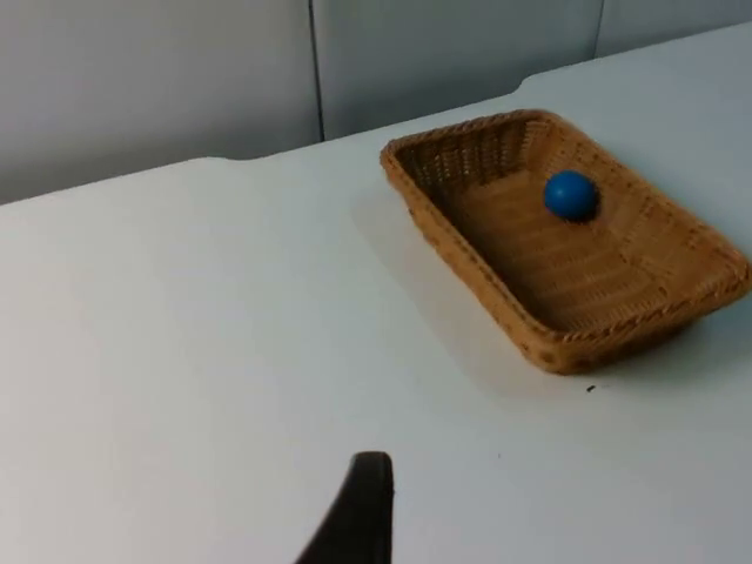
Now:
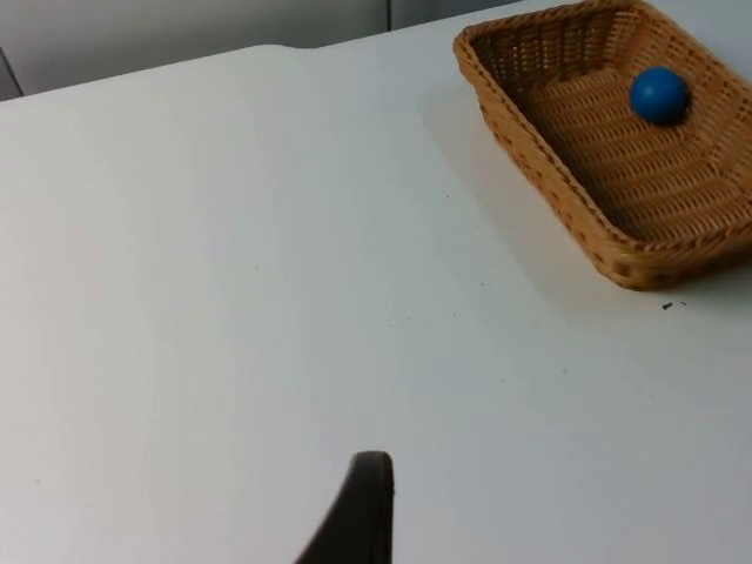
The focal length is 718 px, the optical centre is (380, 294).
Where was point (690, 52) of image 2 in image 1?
[595, 156]
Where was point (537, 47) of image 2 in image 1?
[457, 156]
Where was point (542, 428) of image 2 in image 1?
[481, 517]
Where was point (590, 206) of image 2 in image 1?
[511, 301]
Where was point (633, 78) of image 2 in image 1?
[547, 180]
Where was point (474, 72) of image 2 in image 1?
[399, 182]
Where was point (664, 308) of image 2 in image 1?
[588, 391]
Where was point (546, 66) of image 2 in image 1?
[467, 172]
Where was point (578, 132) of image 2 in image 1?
[500, 230]
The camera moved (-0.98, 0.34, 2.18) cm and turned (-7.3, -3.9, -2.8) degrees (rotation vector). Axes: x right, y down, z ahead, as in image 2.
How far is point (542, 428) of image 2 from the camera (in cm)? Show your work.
In image 1: (481, 517)
Lens distortion: small
Without the rotation = (481, 517) rotated by (7.3, 3.9, 2.8) degrees = (519, 428)
Shift in x = 519 - 542 = -23 px
Pixels from centre = 519 - 380 = 139 px
Depth = (focal length × move right - pixels from centre × move ahead) / shift = (718 × (-0.98) - 139 × 2.18) / (-23) = (-703.64 - 303.02) / (-23) = -1006.66 / (-23) = 43.8 cm
